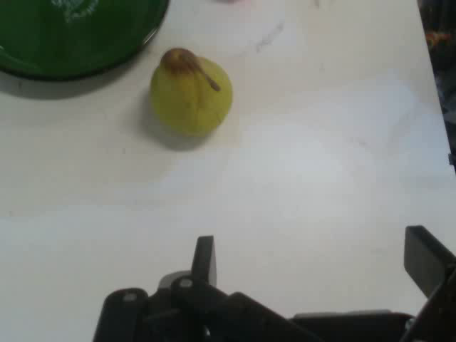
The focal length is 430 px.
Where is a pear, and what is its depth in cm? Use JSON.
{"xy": [190, 92], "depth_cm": 37.0}
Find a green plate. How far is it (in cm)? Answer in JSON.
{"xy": [64, 35], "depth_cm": 44.3}
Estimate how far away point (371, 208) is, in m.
0.446
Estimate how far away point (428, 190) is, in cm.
45.9
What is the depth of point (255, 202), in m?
0.432
